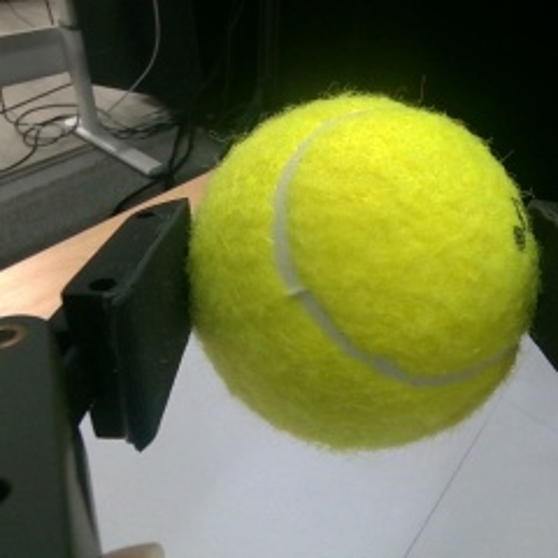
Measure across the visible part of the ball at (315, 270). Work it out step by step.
Actual size ≈ 5.5 cm
Edge pixels: (191, 270), (538, 270)
Apparent size = 538 - 191 = 347 px
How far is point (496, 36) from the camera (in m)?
1.046
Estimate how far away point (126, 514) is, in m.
0.280
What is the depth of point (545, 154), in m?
1.081
